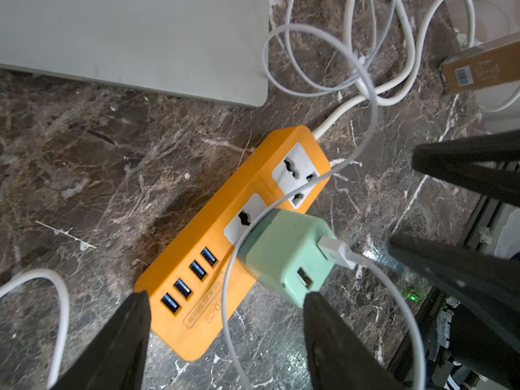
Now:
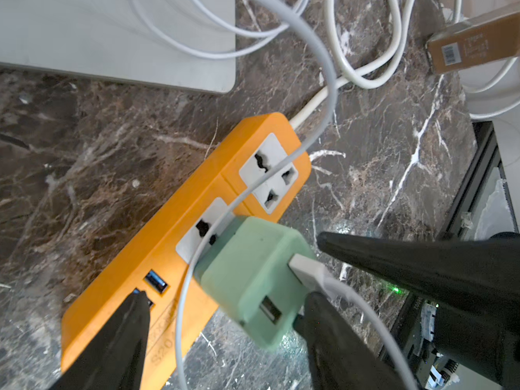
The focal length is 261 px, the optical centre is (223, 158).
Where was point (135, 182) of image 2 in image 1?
[187, 175]
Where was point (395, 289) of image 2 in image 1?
[411, 295]
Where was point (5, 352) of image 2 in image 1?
[89, 298]
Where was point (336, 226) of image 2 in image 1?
[352, 228]
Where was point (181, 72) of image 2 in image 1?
[225, 89]
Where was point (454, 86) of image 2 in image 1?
[470, 105]
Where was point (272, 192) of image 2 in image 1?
[298, 191]
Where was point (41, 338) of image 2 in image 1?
[114, 291]
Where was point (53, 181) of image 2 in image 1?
[128, 169]
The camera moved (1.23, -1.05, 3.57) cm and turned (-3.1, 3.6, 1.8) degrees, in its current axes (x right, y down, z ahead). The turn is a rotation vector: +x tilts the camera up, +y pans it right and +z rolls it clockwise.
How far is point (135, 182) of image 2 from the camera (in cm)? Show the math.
In image 1: (187, 175)
Lens distortion: small
Corrected for the turn = (187, 175) rotated by (3.1, -3.6, -1.8) degrees = (171, 162)
Disparity in x = 171 - 135 = 36 px
Pixels from centre = 171 - 223 = -52 px
Depth = (focal length * move right - pixels from centre * move ahead) / disparity = (261 * 1.23 - (-52) * 3.57) / 36 = (321.03 - (-185.64)) / 36 = 506.67 / 36 = 14.1 cm
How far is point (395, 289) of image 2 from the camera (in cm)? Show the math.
In image 1: (411, 295)
Lens distortion: small, but non-square pixels can throw off triangulation
Estimated depth: about 28.2 cm
